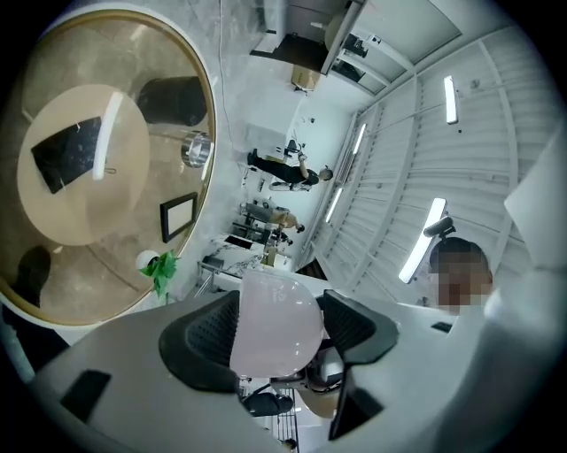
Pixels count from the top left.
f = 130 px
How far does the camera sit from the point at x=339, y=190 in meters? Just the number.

4.17

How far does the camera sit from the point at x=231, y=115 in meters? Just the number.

1.09

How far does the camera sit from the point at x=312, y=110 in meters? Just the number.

4.37

